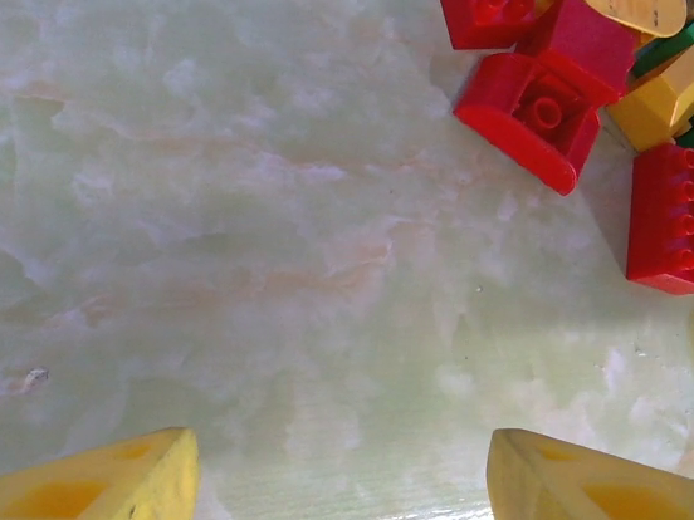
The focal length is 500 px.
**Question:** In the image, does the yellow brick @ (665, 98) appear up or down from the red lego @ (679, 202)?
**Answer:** up

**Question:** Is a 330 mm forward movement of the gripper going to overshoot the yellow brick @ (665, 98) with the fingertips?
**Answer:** Yes.

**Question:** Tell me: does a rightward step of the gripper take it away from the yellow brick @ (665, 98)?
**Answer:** No.

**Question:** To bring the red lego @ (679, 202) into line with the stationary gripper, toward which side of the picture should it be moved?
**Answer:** left

